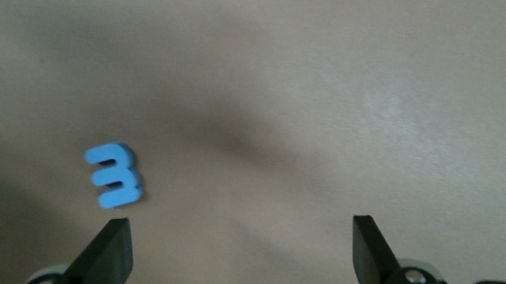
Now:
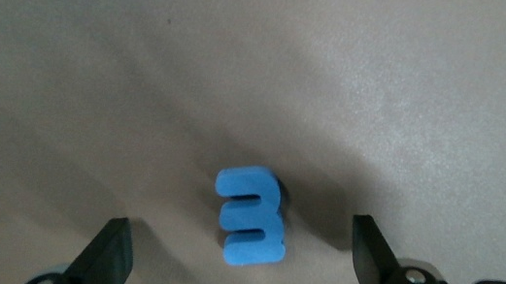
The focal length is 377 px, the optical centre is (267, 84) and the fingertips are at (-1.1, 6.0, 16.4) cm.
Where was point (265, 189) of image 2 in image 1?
[119, 155]
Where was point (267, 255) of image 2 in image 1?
[127, 198]
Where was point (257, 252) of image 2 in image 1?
[120, 197]
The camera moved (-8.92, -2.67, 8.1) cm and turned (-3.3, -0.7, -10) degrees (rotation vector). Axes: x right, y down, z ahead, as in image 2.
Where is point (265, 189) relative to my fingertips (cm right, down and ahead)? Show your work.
Match in image 1: (119, 155)
Lens distortion: small
Corrected for the turn = (119, 155) rotated by (3.3, 0.7, 10) degrees = (117, 107)
Disparity in x = 117 - 265 = -148 px
Pixels from centre = 117 - 267 = -150 px
Depth = (focal length · move right - pixels from centre · move ahead) / disparity = (377 · (-8.92) - (-150) · 8.1) / (-148) = (-3362.84 - (-1215)) / (-148) = -2147.84 / (-148) = 14.5 cm
Right of the camera = (x - centre x) · depth / focal length = (265 - 267) · 14.5 / 377 = -0.1 cm
Down from the camera = (y - centre y) · depth / focal length = (189 - 84) · 14.5 / 377 = 4.0 cm
Offset = (right, down, depth) - fingertips = (-0.1, 4.0, 14.5) - (-1.1, 6.0, 16.4) = (1.0, -2.0, -1.9) cm
Between the fingers? no
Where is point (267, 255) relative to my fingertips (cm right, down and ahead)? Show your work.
Match in image 1: (127, 198)
Lens distortion: small
Corrected for the turn = (127, 198) rotated by (3.3, 0.7, 10) degrees = (119, 149)
Disparity in x = 119 - 267 = -148 px
Pixels from centre = 119 - 267 = -148 px
Depth = (focal length · move right - pixels from centre · move ahead) / disparity = (377 · (-8.92) - (-148) · 8.1) / (-148) = (-3362.84 - (-1198.8)) / (-148) = -2164.04 / (-148) = 14.6 cm
Right of the camera = (x - centre x) · depth / focal length = (267 - 267) · 14.6 / 377 = 0.0 cm
Down from the camera = (y - centre y) · depth / focal length = (255 - 84) · 14.6 / 377 = 6.6 cm
Offset = (right, down, depth) - fingertips = (0.0, 6.6, 14.6) - (-1.1, 6.0, 16.4) = (1.1, 0.6, -1.8) cm
Between the fingers? yes
